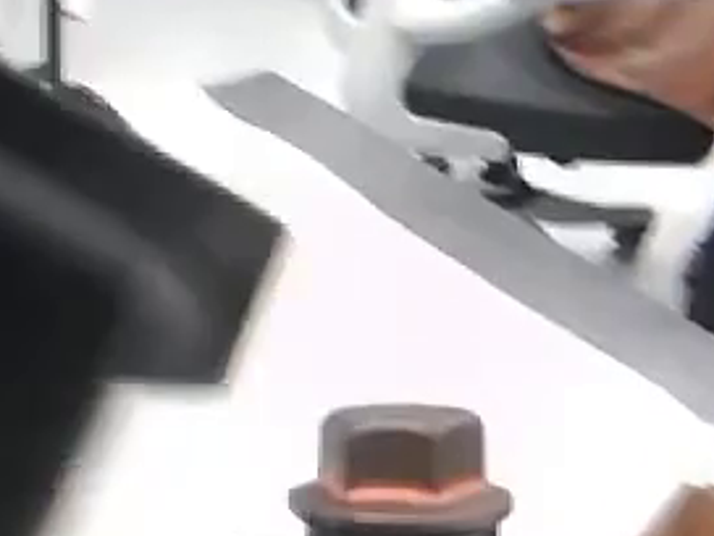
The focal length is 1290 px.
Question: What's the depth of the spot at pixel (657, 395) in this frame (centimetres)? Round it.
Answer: Approx. 63 cm

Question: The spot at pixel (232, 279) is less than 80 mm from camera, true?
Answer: No

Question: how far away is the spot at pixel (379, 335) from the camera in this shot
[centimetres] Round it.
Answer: Approx. 65 cm

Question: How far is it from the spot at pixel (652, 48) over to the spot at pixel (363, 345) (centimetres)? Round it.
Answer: Approx. 104 cm

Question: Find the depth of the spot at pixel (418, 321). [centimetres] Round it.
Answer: Approx. 66 cm

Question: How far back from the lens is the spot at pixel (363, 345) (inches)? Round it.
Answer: Approx. 25 in

